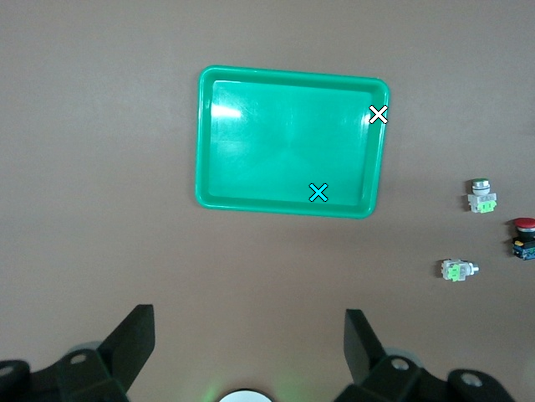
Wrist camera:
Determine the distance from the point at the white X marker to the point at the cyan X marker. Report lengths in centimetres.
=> 17.7
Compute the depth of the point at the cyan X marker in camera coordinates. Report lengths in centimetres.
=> 62.5
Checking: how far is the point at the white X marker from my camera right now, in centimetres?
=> 58.5
